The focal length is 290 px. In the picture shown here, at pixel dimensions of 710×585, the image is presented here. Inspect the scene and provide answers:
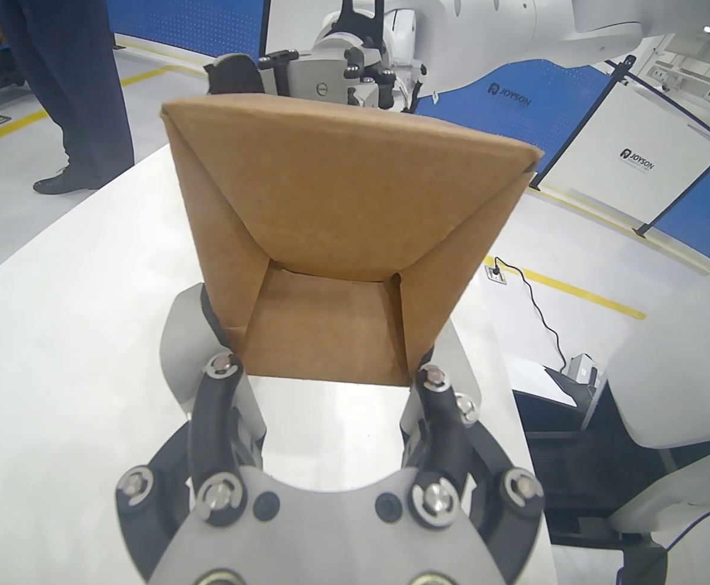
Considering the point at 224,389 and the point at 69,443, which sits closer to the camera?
the point at 224,389

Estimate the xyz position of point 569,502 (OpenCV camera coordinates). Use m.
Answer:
(0.450, 0.437, 0.573)

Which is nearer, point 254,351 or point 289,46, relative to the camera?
point 254,351

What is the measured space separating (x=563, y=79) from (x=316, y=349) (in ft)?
11.48

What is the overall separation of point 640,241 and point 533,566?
4.08 m

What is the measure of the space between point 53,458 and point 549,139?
372.3cm

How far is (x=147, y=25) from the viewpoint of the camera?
2342mm

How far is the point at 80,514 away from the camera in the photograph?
0.497 ft

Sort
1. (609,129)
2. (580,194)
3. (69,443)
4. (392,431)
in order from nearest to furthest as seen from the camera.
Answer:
(69,443) → (392,431) → (609,129) → (580,194)

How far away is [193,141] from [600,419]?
0.84 meters

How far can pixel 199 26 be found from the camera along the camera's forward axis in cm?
234.4

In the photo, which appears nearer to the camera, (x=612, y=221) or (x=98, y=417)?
(x=98, y=417)

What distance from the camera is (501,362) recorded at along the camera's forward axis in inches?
16.00

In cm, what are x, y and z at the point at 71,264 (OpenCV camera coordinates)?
(-29.9, -3.1, 26.7)

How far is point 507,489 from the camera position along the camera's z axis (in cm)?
7.4

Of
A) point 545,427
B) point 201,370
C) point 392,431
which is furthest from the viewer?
point 545,427

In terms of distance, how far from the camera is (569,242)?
7.918 ft

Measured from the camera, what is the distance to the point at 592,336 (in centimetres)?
166.1

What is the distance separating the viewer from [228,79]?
0.601ft

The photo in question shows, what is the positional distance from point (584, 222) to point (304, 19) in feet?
10.19

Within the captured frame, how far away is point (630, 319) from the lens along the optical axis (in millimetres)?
1931

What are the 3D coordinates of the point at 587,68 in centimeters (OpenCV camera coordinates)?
(194.2, -186.8, 238.9)

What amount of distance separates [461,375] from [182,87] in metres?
3.05
